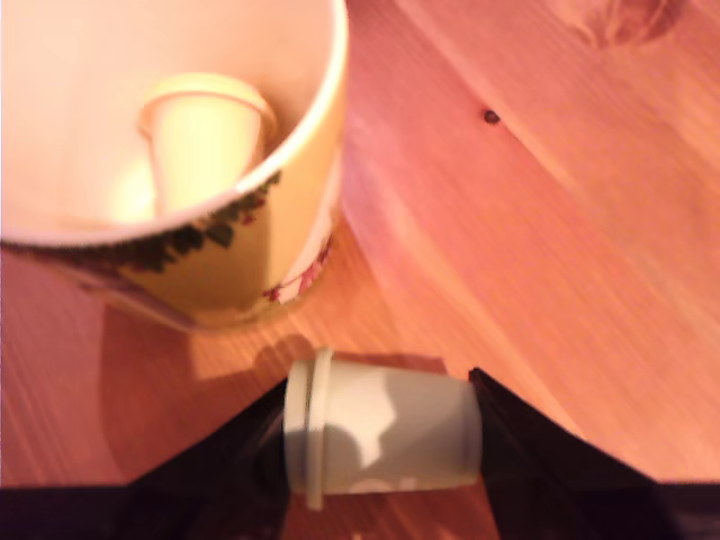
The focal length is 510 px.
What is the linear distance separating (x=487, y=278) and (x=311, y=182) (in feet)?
0.264

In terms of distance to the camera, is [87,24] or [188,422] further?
[188,422]

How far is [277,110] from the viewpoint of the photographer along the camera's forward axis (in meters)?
0.142

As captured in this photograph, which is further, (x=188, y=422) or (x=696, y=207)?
(x=696, y=207)

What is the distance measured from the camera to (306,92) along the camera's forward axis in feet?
0.400

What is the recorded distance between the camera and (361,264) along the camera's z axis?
157mm

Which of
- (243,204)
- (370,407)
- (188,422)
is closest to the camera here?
(243,204)

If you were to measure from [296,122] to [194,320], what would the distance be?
0.059 metres

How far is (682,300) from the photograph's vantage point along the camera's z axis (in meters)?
0.152

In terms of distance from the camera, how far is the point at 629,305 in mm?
151

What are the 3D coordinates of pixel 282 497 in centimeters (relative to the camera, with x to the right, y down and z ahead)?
(-1.7, 4.7, 10.7)

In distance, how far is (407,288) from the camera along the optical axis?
0.505 ft

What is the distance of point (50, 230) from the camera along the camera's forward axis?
12.0 centimetres

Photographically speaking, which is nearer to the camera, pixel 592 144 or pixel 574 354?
pixel 574 354

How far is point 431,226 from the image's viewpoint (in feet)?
0.528

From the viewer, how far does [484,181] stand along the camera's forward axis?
6.55 inches

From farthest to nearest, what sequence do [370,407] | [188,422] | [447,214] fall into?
[447,214], [188,422], [370,407]

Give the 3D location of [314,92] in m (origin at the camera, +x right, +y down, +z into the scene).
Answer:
(-0.011, -0.041, 0.115)

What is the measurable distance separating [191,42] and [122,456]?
111 millimetres

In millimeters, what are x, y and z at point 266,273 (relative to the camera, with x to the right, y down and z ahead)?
(-21, 0, 108)

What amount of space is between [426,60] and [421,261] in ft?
0.256

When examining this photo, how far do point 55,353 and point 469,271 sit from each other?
0.408 feet

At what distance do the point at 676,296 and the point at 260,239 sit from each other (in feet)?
0.419
